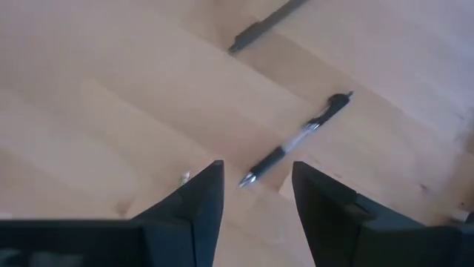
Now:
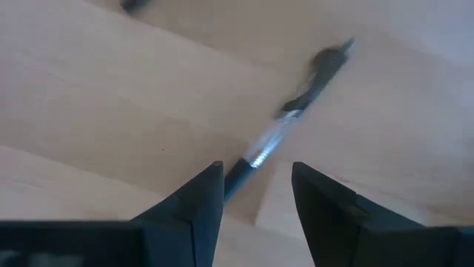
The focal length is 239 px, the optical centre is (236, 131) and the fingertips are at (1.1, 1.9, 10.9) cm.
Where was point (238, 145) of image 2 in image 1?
[277, 139]
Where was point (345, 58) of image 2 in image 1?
[348, 101]
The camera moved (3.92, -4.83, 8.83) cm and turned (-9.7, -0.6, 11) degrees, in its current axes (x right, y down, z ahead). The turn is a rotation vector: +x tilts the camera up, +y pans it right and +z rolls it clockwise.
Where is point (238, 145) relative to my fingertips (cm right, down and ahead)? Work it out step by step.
Match in image 1: (277, 139)
Lens distortion: small
With the camera's turn undone = (277, 139) rotated by (9.7, 0.6, -11) degrees = (277, 90)
Disparity in y = 90 - 145 = -55 px
Pixels from centre = 90 - 131 = -41 px
Depth = (focal length · move down - pixels from centre · move ahead) / disparity = (239 · (-4.83) - (-41) · 8.83) / (-55) = (-1154.37 - (-362.03)) / (-55) = -792.34 / (-55) = 14.4 cm
Right of the camera = (x - centre x) · depth / focal length = (238 - 236) · 14.4 / 239 = 0.1 cm
Down from the camera = (y - centre y) · depth / focal length = (145 - 131) · 14.4 / 239 = 0.8 cm
Offset = (right, down, depth) - fingertips = (0.1, 0.8, 14.4) - (1.1, 1.9, 10.9) = (-1.0, -1.1, 3.5) cm
Would closing now pinch that exact spot? no
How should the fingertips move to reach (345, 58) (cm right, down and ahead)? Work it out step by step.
Match in image 1: (348, 101)
Lens distortion: small
With the camera's turn undone = (348, 101) rotated by (9.7, 0.6, -11) degrees = (344, 36)
Disparity in y = 36 - 58 = -22 px
Pixels from centre = 36 - 131 = -95 px
Depth = (focal length · move down - pixels from centre · move ahead) / disparity = (239 · (-4.83) - (-95) · 8.83) / (-22) = (-1154.37 - (-838.85)) / (-22) = -315.52 / (-22) = 14.3 cm
Right of the camera = (x - centre x) · depth / focal length = (345 - 236) · 14.3 / 239 = 6.5 cm
Down from the camera = (y - centre y) · depth / focal length = (58 - 131) · 14.3 / 239 = -4.4 cm
Offset = (right, down, depth) - fingertips = (6.5, -4.4, 14.3) - (1.1, 1.9, 10.9) = (5.4, -6.3, 3.4) cm
Would closing now pinch that exact spot? no
